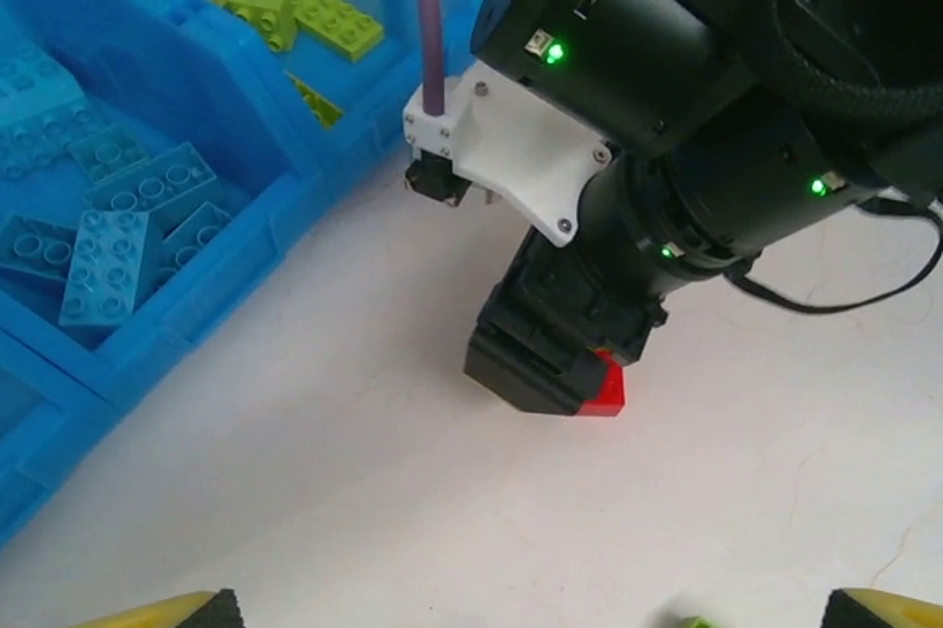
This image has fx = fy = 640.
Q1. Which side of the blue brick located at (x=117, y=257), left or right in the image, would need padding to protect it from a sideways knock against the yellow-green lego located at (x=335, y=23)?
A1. Right

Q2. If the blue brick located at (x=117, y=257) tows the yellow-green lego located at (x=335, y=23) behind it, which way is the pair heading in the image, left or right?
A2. Left

